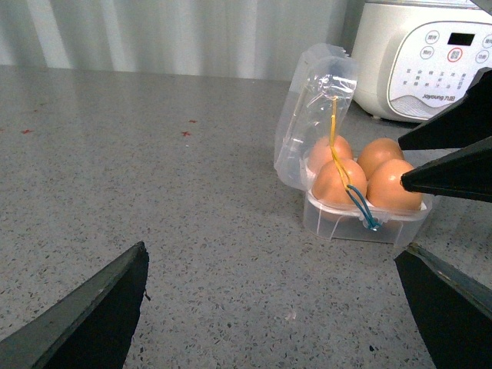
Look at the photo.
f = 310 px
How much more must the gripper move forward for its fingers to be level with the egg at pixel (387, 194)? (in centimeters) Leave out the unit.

11.9

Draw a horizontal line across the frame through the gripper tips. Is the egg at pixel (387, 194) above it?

yes

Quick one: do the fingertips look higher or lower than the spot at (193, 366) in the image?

higher

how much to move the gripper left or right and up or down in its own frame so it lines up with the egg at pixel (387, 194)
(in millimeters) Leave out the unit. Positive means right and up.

98, -49

